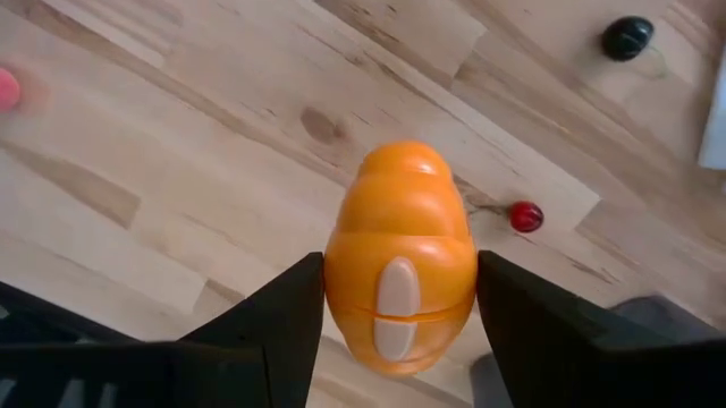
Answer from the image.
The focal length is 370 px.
how far away is the orange ridged toy fruit seen at <399, 272> from the camera in this shot -> 87 mm
Roughly how far is the orange ridged toy fruit seen at <399, 272> from point <273, 188> in the actual scene? -> 200 mm
What depth does the camera see point <41, 28> at? -> 230 mm
Tell me the distance between the camera and point <273, 188>. -> 269 mm
